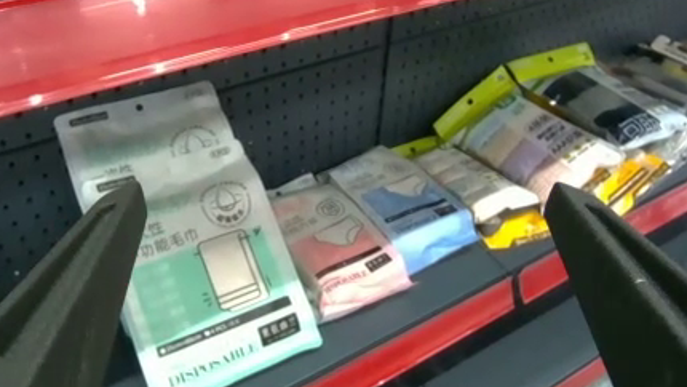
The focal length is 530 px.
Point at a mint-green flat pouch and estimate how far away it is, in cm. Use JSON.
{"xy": [198, 269], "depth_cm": 53.4}
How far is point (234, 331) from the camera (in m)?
0.526
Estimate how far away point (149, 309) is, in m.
0.516
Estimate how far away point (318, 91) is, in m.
0.699
